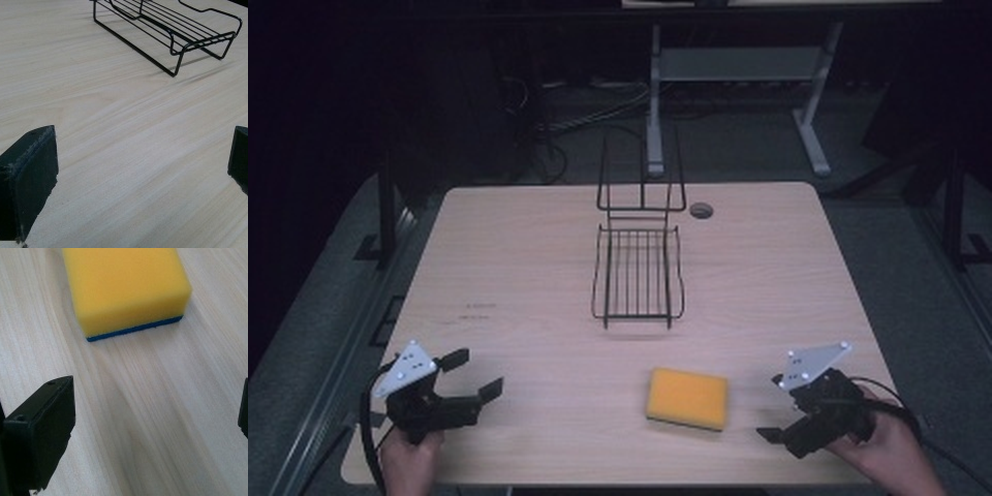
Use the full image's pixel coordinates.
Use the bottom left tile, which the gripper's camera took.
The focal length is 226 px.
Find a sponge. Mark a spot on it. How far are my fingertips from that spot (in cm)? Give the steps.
Where the fingertips would meet: pixel (153, 385), depth ≈ 11.2 cm
Sponge: pixel (125, 287), depth ≈ 12.9 cm
Ahead = object depth − fingertip depth = 12.9 − 11.2 = 1.7 cm
Right of the fingertips ≈ -1.4 cm
Down from the fingertips ≈ -5.5 cm
Distance = √(ahead² + right² + down²) = √(1.7² + (-1.4)² + (-5.5)²) = 5.9 cm
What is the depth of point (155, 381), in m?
0.149
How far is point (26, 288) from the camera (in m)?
0.168
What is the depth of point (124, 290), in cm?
12.9
